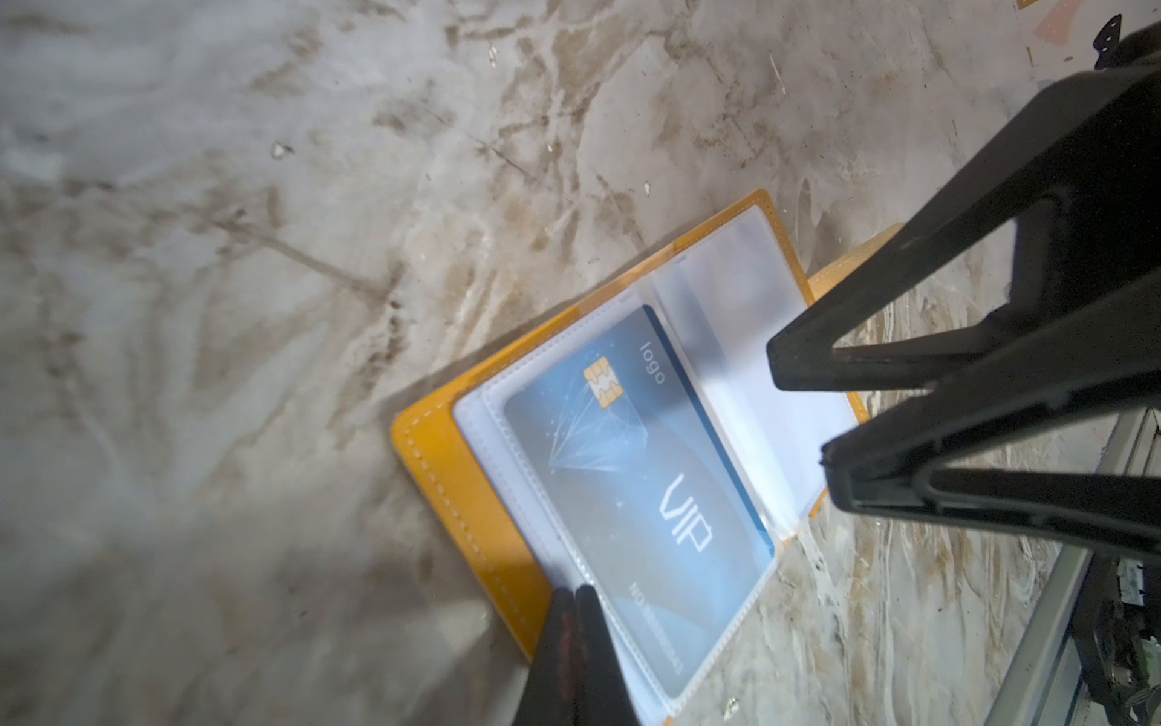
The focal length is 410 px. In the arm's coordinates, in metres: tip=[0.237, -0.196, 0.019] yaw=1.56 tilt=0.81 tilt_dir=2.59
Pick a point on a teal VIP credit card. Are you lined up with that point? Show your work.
Teal VIP credit card: at (610, 425)
Spot straight below the gripper: (548, 606)
Error right in the picture ≈ 0.012 m
Error up in the picture ≈ 0.041 m
Picture right, in the arm's axes = (cos(yaw), sin(yaw)) = (cos(1.56), sin(1.56)) = (0.011, 1.000)
Picture up, in the arm's axes = (-sin(yaw), cos(yaw)) = (-1.000, 0.011)
Move = error right × picture right + error up × picture up = 0.012 × (0.011, 1.000) + 0.041 × (-1.000, 0.011) = (-0.041, 0.012) m
Target = tip + move = (0.237, -0.196) + (-0.041, 0.012) = (0.196, -0.184) m
Length of the move = √((-0.041)² + 0.012²) = 0.043 m
Lined up (within 0.02 m)? 0.043 ≥ 0.02, so no
